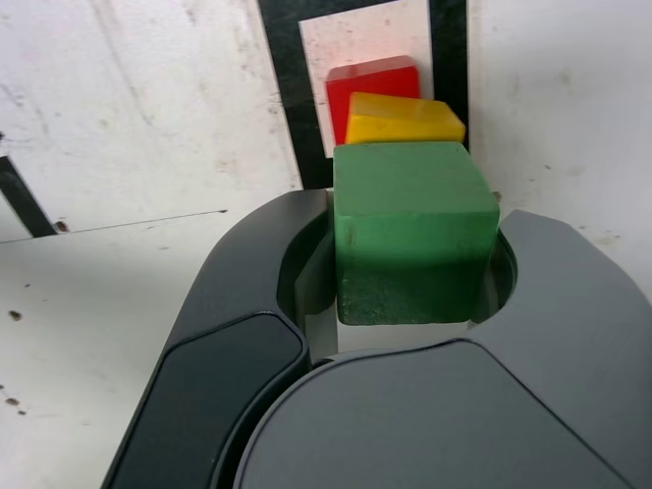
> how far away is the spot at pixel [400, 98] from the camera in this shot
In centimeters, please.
Approx. 16.5 cm.
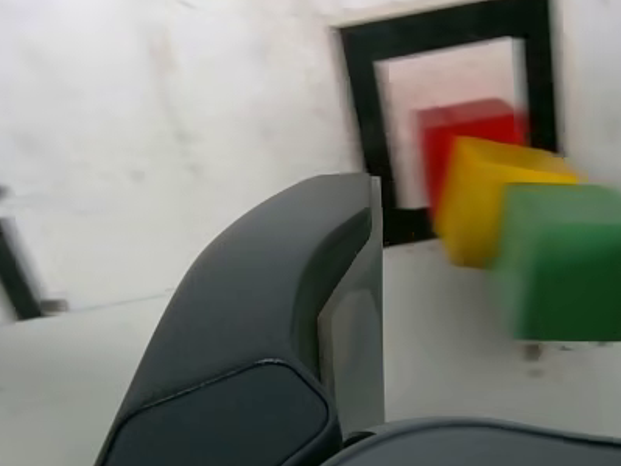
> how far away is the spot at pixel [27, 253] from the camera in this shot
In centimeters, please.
Approx. 30.5 cm.
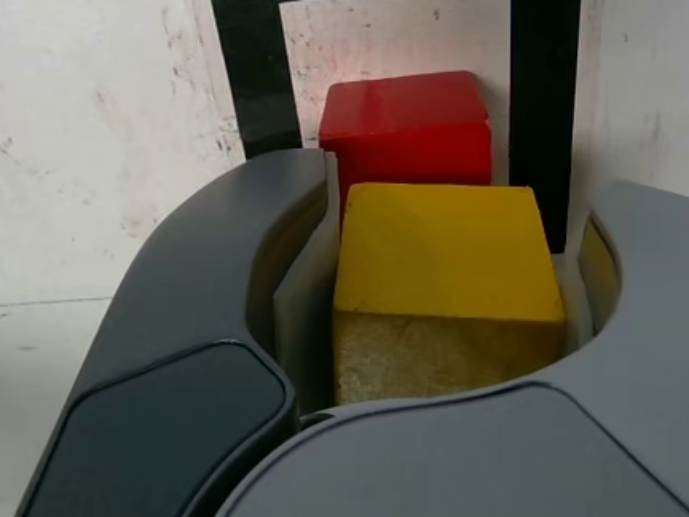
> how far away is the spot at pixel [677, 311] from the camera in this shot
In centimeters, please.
Approx. 7.5 cm.
